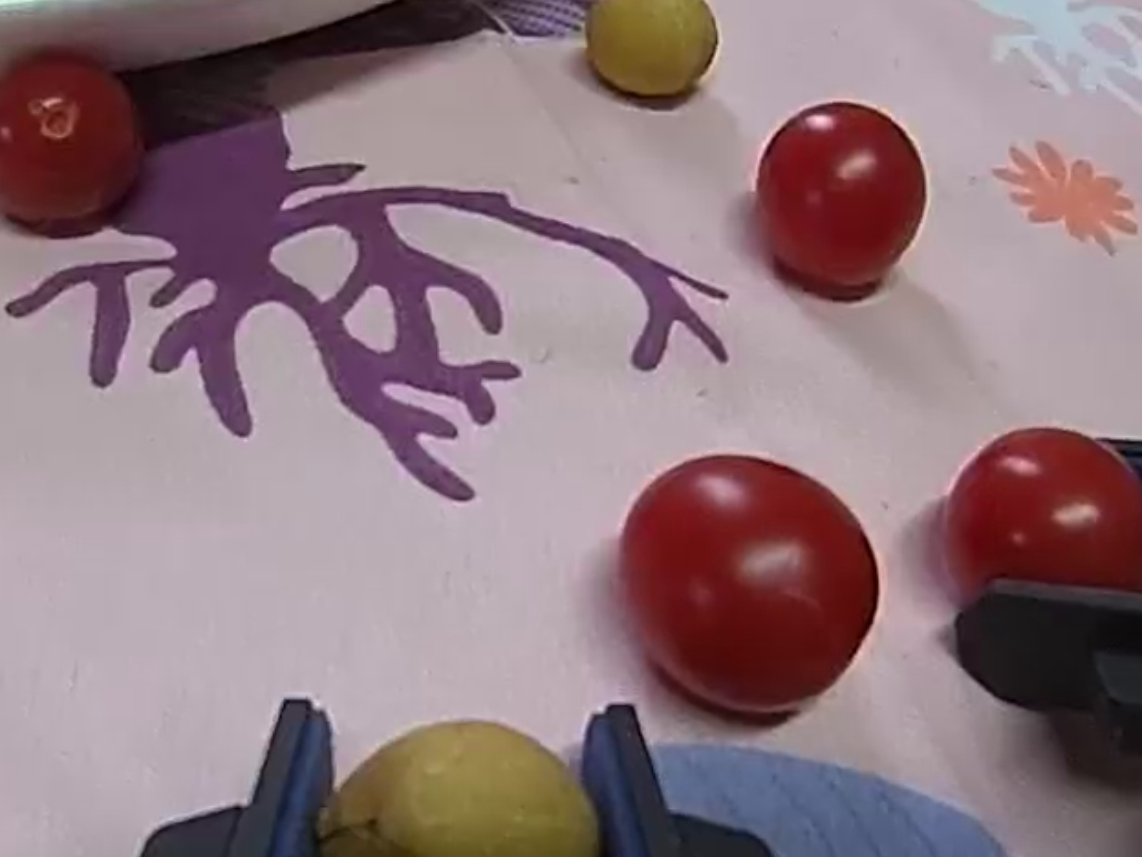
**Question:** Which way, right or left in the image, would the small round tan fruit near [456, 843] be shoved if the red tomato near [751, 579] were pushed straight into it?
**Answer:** Left.

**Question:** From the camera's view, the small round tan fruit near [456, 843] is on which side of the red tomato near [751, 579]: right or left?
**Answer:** Left.

